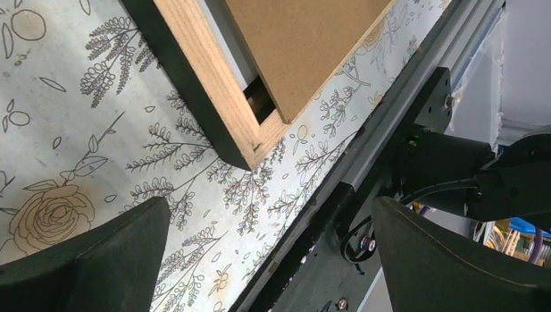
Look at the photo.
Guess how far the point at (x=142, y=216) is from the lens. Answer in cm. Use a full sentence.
The photo places the point at (x=142, y=216) at a depth of 11.9 centimeters.

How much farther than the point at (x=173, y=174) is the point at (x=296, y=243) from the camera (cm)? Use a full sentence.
The difference in camera distance, the point at (x=296, y=243) minus the point at (x=173, y=174), is 9.4 centimeters.

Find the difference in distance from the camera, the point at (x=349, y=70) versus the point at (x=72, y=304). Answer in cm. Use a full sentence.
The depth offset of the point at (x=349, y=70) relative to the point at (x=72, y=304) is 17.5 centimeters.

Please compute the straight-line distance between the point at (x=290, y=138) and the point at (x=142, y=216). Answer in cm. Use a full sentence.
Between the point at (x=290, y=138) and the point at (x=142, y=216), the distance is 11.8 centimeters.

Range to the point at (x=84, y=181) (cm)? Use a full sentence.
The camera is separated from the point at (x=84, y=181) by 13.8 centimeters.

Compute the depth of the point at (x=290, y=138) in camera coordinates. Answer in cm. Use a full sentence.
The point at (x=290, y=138) has a depth from the camera of 22.2 centimeters.

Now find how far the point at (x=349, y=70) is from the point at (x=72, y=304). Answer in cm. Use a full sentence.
Between the point at (x=72, y=304) and the point at (x=349, y=70), the distance is 21.5 centimeters.

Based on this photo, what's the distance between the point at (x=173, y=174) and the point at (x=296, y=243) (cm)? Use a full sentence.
The point at (x=173, y=174) and the point at (x=296, y=243) sit about 12.2 centimeters from each other.

